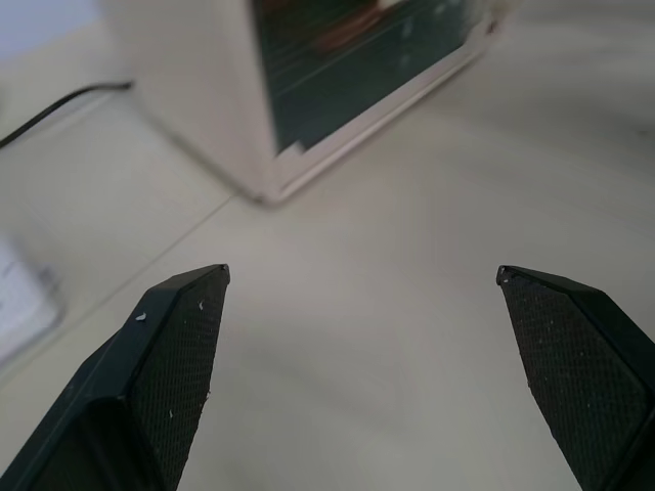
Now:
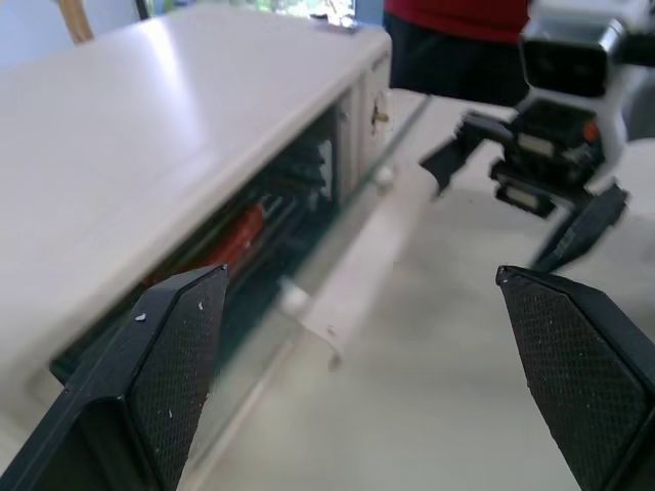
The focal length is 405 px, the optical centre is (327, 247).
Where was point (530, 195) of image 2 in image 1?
out of view
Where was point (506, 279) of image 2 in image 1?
on the gripper
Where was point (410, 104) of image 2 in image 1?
out of view
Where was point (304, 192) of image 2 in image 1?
out of view
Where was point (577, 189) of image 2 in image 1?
out of view
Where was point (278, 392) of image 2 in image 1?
[393, 149]
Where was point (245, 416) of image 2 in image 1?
[362, 158]
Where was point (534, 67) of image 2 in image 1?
out of view
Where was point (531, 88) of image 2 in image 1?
out of view
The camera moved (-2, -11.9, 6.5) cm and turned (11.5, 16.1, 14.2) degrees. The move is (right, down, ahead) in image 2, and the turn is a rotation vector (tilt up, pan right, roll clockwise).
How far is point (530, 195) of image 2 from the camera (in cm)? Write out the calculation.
In image 1: out of view, so can't triangulate
Depth by eye: about 23.8 cm
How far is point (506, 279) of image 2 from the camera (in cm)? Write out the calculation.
In image 1: it moves with the camera, so can't triangulate
Depth by eye: about 10.0 cm
